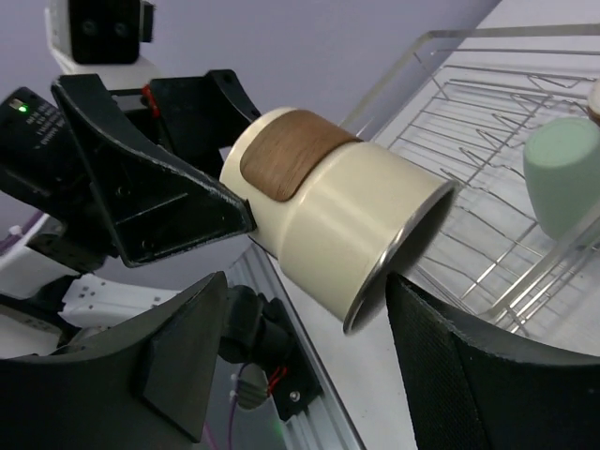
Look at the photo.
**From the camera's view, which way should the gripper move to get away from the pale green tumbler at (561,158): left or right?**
Left.

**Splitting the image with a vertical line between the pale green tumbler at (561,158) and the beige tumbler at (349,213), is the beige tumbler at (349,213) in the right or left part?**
Left.

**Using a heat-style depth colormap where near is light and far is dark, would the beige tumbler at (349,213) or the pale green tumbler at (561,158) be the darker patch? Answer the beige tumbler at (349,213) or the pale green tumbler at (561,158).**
The pale green tumbler.

